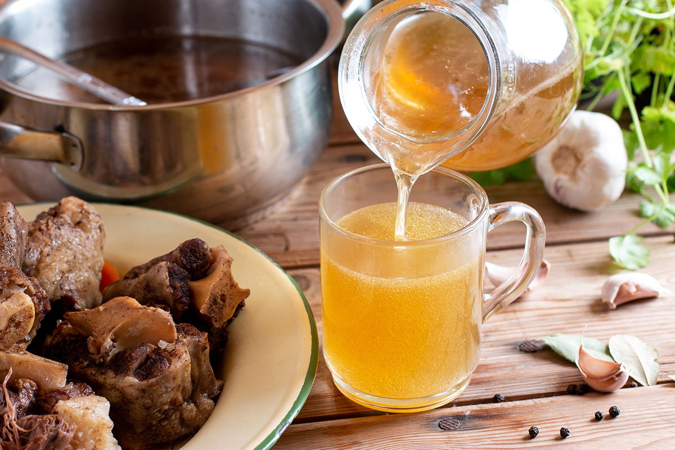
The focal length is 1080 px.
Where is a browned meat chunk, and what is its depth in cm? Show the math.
Pixel: (185, 294)
Endpoints: (126, 274), (245, 302)
Size in the image = √((245 - 126)² + (302 - 274)²) = 122 px
Actual size ≈ 6.0 cm
Distance = focal length × actual size / size in the image = 1080 × 6.0 / 122 = 53.1 cm
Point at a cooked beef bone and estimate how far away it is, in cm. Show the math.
Pixel: (67, 253)
Endpoints: (63, 198), (73, 309)
Size in the image = √((73 - 63)² + (309 - 198)²) = 111 px
Actual size ≈ 5.7 cm
Distance = focal length × actual size / size in the image = 1080 × 5.7 / 111 = 55.5 cm
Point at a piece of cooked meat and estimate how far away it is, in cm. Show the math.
Pixel: (142, 376)
Endpoints: (59, 327), (209, 415)
Size in the image = √((209 - 59)² + (415 - 327)²) = 174 px
Actual size ≈ 7.8 cm
Distance = focal length × actual size / size in the image = 1080 × 7.8 / 174 = 48.4 cm
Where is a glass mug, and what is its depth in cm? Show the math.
Pixel: (410, 285)
Endpoints: (378, 409), (442, 168)
Size in the image = √((442 - 378)² + (409 - 168)²) = 249 px
Actual size ≈ 11.9 cm
Distance = focal length × actual size / size in the image = 1080 × 11.9 / 249 = 51.6 cm
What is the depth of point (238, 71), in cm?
74.8
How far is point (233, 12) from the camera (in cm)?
78.1
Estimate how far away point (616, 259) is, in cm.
64.7
